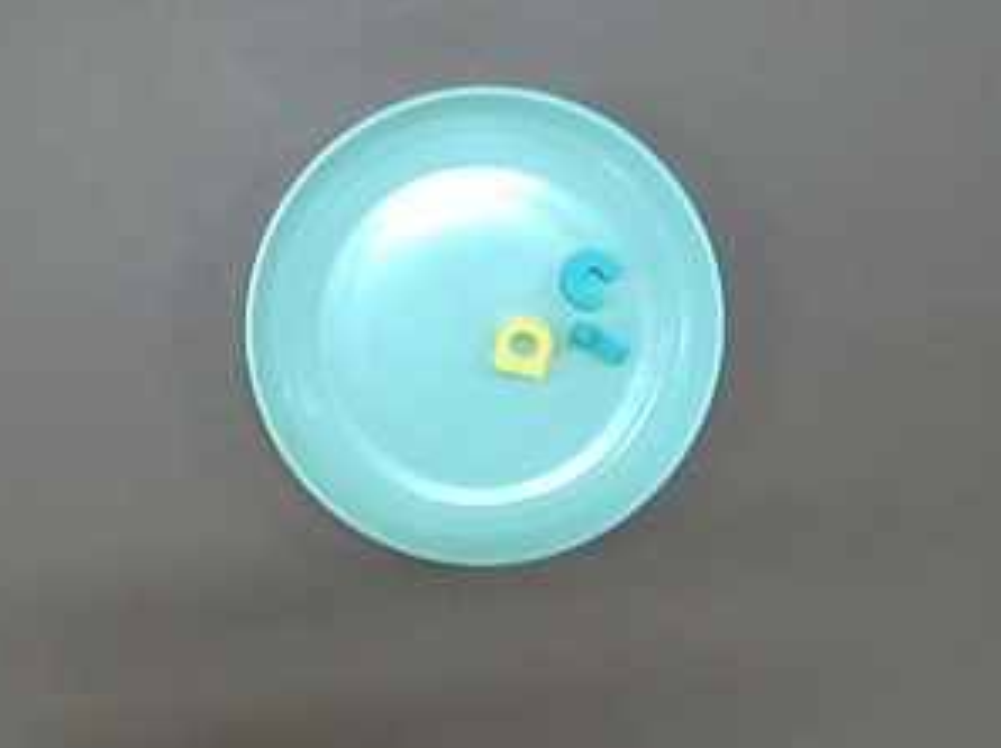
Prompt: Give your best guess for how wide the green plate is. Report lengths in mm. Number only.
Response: 199

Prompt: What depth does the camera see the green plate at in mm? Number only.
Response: 552

